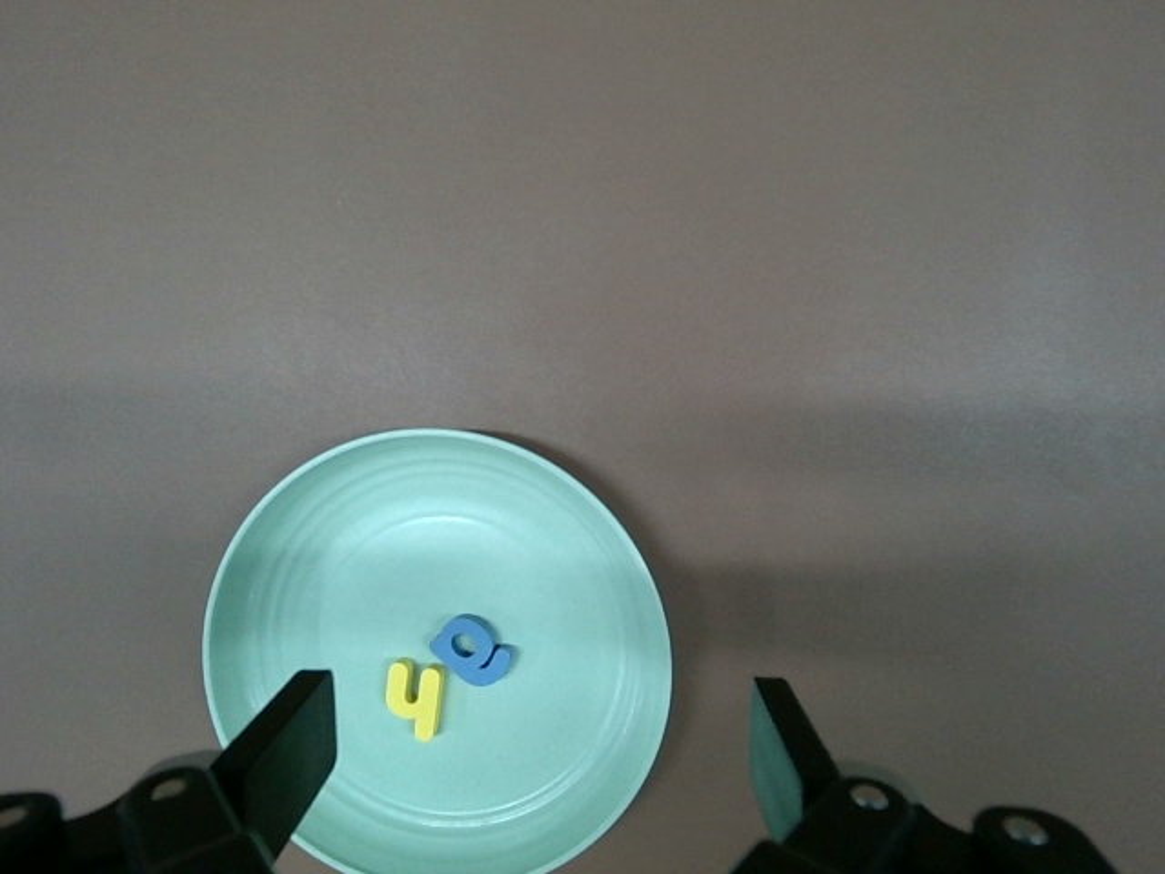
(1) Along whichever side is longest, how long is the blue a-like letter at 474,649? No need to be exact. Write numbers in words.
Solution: Three centimetres
